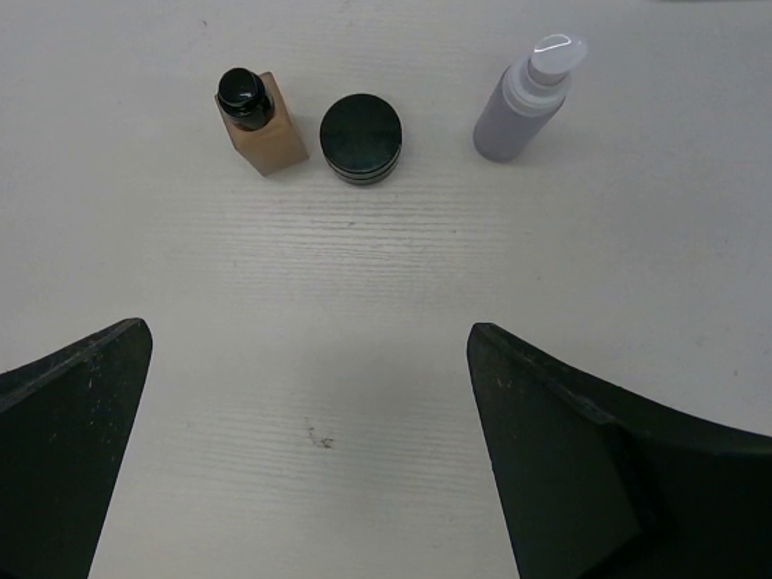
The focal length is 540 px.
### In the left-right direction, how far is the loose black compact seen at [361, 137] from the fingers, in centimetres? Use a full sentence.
I need to move sideways to line up with the loose black compact seen at [361, 137], and the move is 2.2cm to the right.

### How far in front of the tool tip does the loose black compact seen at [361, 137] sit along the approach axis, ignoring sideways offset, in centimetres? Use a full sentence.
Ignoring sideways offset, the loose black compact seen at [361, 137] is ahead of the fingertips along the tool axis by 15.7cm.

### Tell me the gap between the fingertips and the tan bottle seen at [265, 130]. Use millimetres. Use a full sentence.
From the end effector fingertips to the tan bottle seen at [265, 130] it is 143mm.

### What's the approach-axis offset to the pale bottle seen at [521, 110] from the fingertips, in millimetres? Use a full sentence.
Ignoring sideways offset, the pale bottle seen at [521, 110] is ahead of the fingertips along the tool axis by 127mm.

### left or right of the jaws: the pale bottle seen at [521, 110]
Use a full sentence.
Relative to the gripper, the pale bottle seen at [521, 110] is on the right.

